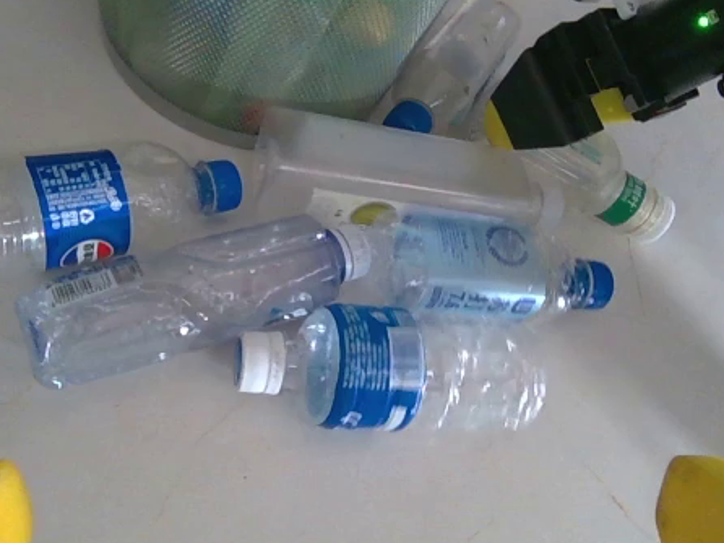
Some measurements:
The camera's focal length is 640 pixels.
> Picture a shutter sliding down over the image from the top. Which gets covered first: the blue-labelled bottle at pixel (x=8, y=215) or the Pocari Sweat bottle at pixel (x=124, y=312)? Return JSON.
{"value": "the blue-labelled bottle"}
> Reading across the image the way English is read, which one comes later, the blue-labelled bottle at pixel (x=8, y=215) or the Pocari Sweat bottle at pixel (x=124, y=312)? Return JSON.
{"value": "the Pocari Sweat bottle"}
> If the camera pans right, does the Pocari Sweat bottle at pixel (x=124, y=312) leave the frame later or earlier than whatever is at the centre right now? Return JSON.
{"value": "earlier"}
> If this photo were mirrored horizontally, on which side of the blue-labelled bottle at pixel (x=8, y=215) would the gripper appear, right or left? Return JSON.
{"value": "left"}
